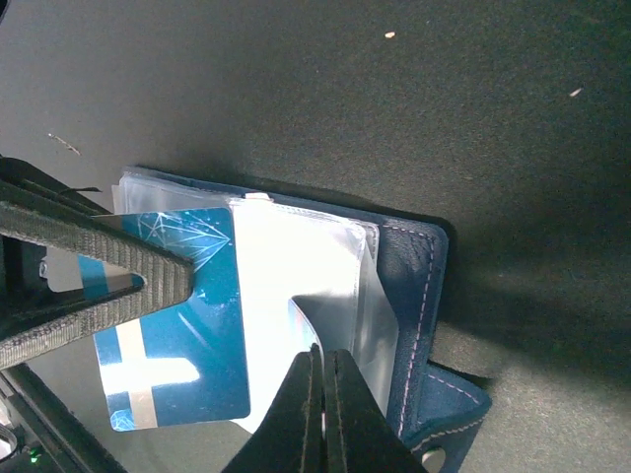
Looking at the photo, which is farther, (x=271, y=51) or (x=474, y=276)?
(x=271, y=51)

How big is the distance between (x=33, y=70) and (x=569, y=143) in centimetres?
29.2

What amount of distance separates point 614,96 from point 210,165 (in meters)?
0.127

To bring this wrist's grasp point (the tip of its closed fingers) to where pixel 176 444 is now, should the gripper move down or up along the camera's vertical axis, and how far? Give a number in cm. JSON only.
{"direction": "down", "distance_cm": 8.4}

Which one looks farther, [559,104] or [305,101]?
[305,101]

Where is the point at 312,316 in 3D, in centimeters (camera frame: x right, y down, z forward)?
(0.0, 2.6, 12.5)

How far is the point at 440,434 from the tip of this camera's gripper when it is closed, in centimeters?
3.4

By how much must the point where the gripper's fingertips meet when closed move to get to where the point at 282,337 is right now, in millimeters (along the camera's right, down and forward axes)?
(-13, 2, 41)

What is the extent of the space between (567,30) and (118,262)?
0.136 m

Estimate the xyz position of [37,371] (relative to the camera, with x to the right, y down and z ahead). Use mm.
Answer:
(-253, 123, 353)

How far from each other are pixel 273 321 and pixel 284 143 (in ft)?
0.204

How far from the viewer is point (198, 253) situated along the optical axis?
0.455ft

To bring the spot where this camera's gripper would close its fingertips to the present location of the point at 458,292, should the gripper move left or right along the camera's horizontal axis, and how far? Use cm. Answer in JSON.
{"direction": "right", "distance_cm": 3.7}

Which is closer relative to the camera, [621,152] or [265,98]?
[621,152]

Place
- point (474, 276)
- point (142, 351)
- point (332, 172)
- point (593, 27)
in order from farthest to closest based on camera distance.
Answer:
point (142, 351) > point (332, 172) > point (474, 276) > point (593, 27)

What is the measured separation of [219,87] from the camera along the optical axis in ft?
0.471

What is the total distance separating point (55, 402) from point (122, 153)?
0.281m

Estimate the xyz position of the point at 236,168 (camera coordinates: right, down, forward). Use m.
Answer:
(-0.028, -0.026, 0.146)

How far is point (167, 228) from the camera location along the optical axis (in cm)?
13.6

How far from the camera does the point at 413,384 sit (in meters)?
0.112

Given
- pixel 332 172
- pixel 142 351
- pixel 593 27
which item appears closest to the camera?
pixel 593 27

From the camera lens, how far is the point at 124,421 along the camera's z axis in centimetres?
14.8

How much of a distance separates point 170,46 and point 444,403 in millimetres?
164

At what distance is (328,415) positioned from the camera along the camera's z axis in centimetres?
6.7

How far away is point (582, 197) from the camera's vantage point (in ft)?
0.274

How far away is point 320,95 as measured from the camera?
11.8 centimetres

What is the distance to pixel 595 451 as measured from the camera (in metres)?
0.091
